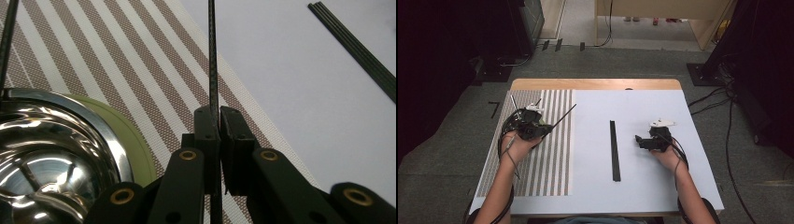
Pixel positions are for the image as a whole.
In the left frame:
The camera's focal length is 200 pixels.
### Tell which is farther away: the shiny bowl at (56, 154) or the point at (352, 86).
The point at (352, 86) is further away.

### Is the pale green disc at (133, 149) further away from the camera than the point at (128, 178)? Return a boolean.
True

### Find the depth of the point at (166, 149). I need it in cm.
The point at (166, 149) sits about 16.8 cm away.

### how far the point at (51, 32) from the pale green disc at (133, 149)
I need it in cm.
The distance is about 14.1 cm.

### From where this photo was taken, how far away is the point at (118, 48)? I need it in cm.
The camera is 19.4 cm from the point at (118, 48).

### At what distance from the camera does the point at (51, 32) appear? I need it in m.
Looks like 0.190 m.

